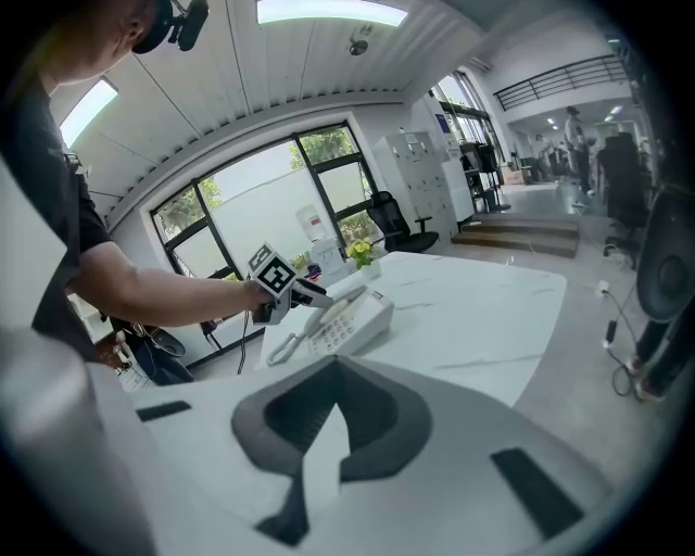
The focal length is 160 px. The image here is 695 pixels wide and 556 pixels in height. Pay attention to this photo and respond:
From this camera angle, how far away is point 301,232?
2494 millimetres

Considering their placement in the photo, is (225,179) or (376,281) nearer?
(376,281)

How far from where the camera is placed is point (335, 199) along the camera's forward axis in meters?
2.552

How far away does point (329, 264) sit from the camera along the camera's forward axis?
2.060m

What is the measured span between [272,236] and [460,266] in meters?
2.475

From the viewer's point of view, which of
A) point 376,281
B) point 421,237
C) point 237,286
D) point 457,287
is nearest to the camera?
point 237,286

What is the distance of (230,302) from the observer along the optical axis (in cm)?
28.6

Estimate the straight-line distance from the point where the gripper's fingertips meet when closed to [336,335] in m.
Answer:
0.244

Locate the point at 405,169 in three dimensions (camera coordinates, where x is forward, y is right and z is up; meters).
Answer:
(1.937, 0.888, 1.486)

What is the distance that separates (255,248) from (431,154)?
10.098ft

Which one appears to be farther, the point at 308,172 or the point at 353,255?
the point at 308,172

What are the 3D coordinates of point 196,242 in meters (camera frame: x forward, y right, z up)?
(2.021, -2.236, 0.543)

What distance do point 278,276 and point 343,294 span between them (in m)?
0.168

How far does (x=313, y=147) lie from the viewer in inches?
88.22

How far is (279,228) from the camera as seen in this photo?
7.804 feet

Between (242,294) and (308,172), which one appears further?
(308,172)

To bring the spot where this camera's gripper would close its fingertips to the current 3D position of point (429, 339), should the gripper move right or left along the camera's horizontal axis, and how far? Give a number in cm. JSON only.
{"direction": "right", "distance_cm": 17.0}

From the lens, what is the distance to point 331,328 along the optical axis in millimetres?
369

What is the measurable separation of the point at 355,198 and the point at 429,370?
114.16 inches

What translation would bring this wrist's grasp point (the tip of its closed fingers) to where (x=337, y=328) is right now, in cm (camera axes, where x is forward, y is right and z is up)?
(24.7, -0.2, -5.9)

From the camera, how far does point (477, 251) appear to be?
6.013 ft

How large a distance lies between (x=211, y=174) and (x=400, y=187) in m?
2.824

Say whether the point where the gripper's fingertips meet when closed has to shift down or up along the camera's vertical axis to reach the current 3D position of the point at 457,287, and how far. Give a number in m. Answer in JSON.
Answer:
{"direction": "up", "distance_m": 0.030}

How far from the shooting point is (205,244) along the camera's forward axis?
2.078 meters

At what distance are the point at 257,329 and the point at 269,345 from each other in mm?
2146

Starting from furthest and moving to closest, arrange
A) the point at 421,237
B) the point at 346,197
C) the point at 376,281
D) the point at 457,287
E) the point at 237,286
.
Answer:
1. the point at 346,197
2. the point at 421,237
3. the point at 376,281
4. the point at 457,287
5. the point at 237,286

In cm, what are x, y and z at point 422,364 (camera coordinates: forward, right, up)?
(23.3, 13.3, -14.1)
